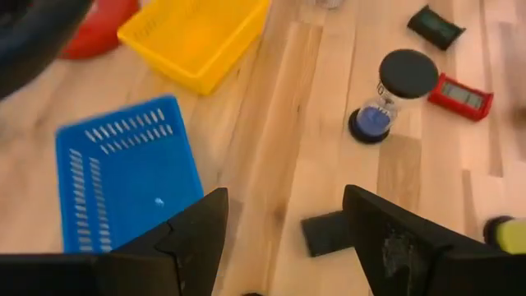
Prompt: A caption banner slides in from one edge of the photo. From which edge, bottom or top, must it come to cover the dark grey block at (328, 233) before the red rectangle? Format: JSON
Response: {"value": "bottom"}

Prompt: From the camera's view, which side of the red rectangle should you push, right or left, to slide it toward the dark grey block at (328, 233)? Format: JSON
Response: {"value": "right"}

Prompt: Sliding the red rectangle straight sideways out of the frame, which way is the shorter trip, right or left? Format: JSON
Response: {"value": "right"}

Prompt: Counting everything to the gripper's right as seen by the camera, is the dark grey block at (328, 233) one of the things counted? Format: JSON
Response: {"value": "yes"}

